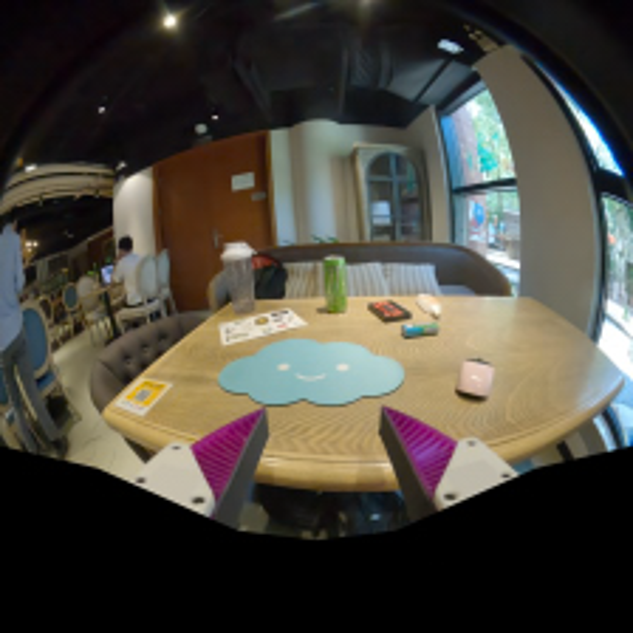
- Locate a light blue cloud-shaped mouse mat and estimate the distance from the camera (centimetres). Return JSON.
- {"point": [309, 374], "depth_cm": 41.4}
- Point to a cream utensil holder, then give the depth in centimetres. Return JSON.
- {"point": null, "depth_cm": null}
- Estimate how far from the lens the round wooden table at pixel (170, 425) is. Use centimetres. Return JSON.
- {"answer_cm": 29.7}
- At which pixel can you see a paper sheet, and how far away, in centimetres? Return JSON.
- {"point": [261, 326], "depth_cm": 63.9}
